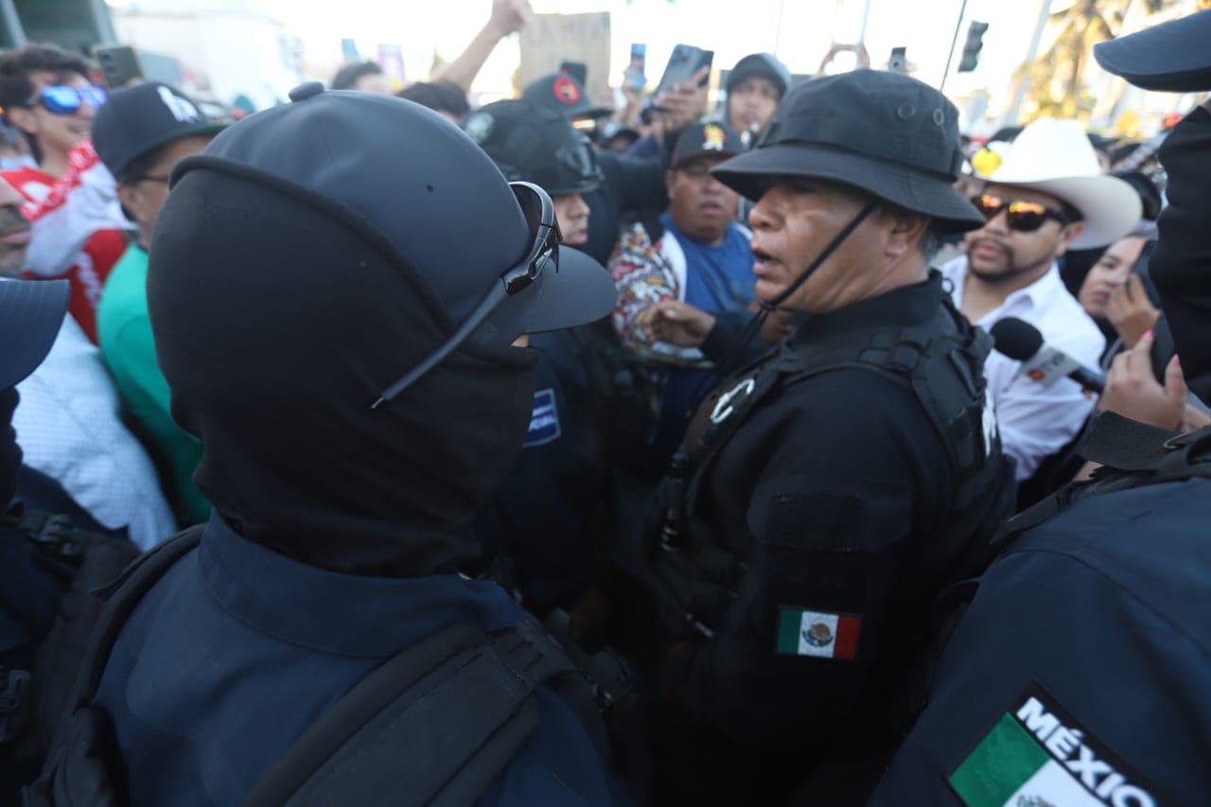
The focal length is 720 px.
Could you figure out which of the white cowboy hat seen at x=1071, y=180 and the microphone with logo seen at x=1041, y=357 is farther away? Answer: white cowboy hat
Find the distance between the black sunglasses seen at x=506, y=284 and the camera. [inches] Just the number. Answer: 18.2
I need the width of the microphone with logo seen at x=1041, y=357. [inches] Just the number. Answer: 2.0
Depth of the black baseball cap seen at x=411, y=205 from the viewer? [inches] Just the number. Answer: 16.2
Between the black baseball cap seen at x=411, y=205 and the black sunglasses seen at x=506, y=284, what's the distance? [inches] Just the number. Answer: 3.1
